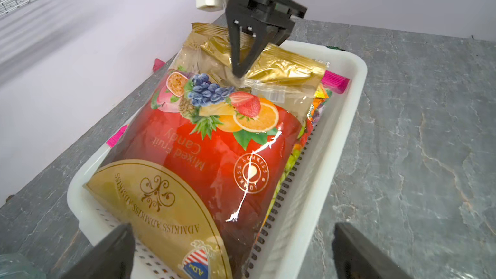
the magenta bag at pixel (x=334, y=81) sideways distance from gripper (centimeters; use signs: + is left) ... -14.7
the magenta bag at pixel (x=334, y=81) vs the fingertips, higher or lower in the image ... higher
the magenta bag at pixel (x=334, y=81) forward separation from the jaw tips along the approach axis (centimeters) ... 22.9
